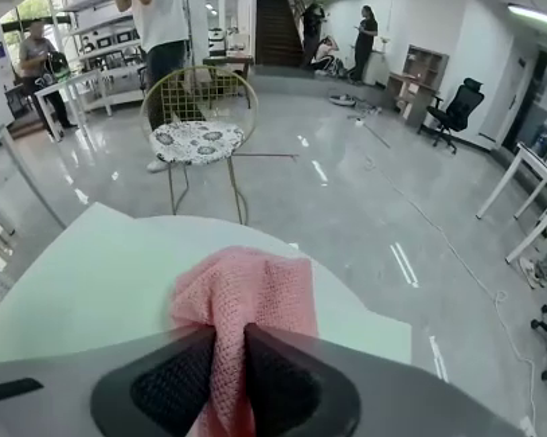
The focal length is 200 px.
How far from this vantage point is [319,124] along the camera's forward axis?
7.578 ft

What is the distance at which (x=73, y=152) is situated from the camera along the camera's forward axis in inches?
59.23

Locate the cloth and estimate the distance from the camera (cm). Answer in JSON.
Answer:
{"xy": [250, 293], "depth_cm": 10.8}

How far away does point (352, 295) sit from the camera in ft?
0.70

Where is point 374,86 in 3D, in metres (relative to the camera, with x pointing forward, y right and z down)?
(3.432, 1.986, -2.455)

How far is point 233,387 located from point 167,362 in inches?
2.00

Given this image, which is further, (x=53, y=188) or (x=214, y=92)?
(x=214, y=92)

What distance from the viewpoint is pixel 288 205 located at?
1.28 metres

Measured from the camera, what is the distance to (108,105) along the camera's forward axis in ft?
7.11

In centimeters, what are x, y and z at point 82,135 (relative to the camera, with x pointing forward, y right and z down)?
(178.7, -235.7, -112.0)

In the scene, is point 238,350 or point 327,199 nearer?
point 238,350

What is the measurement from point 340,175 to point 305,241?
761 millimetres

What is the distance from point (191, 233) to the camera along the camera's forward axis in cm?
22.4

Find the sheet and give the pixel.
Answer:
[101,283]

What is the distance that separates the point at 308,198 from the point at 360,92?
311.6cm

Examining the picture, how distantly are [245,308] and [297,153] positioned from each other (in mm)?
1769

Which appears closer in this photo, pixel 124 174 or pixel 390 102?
pixel 124 174

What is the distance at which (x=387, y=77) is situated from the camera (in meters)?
3.33

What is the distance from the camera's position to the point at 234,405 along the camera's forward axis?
85mm
